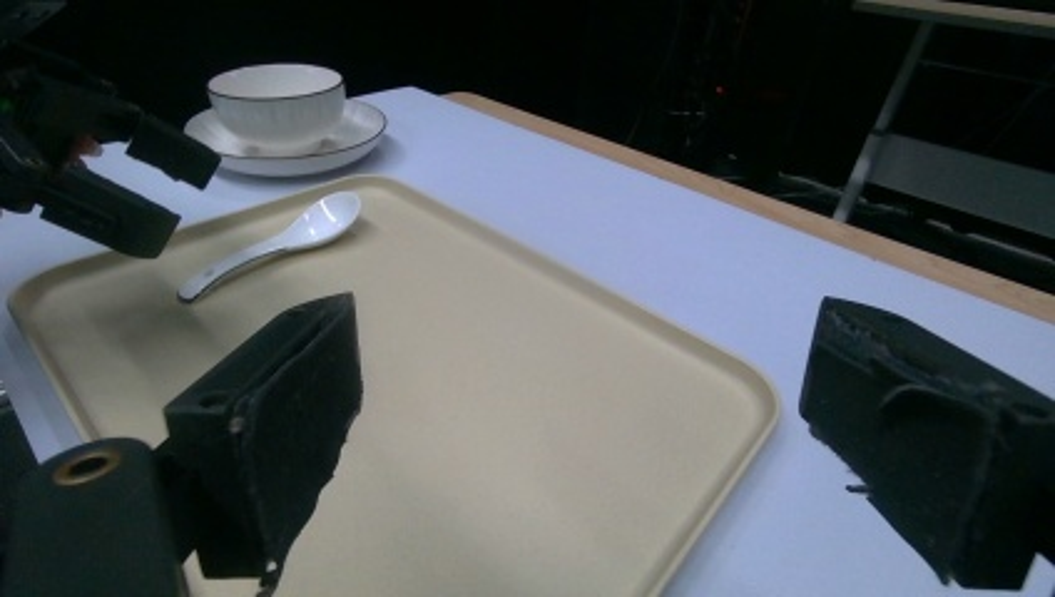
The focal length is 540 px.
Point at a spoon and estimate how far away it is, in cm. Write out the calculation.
Position in the image: (292, 232)
Edge pixels: (189, 302), (360, 199)
Apparent size = sqrt((360 - 189)**2 + (302 - 199)**2) = 200 px
Physical size ~ 13.4 cm
Distance from the camera = focal length * physical size / apparent size = 540 * 13.4 / 200 = 36.2 cm
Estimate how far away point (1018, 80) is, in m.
1.457
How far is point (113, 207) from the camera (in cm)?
20.5
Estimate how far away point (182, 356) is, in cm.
29.0
